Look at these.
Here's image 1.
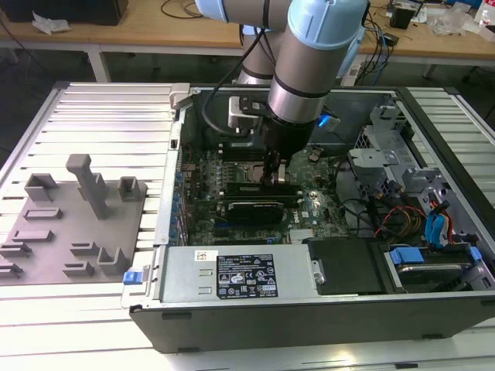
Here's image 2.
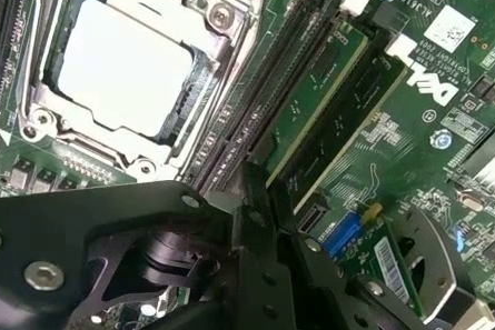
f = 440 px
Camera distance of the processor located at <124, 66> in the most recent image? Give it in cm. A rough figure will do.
16
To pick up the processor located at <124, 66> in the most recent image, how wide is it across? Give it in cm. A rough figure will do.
4
